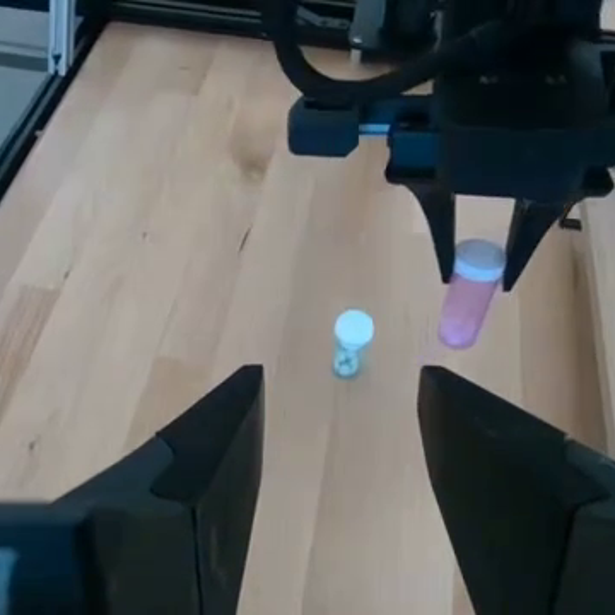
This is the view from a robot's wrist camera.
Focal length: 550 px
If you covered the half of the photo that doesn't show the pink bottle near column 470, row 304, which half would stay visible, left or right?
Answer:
right
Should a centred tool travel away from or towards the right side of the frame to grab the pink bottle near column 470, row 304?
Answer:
towards
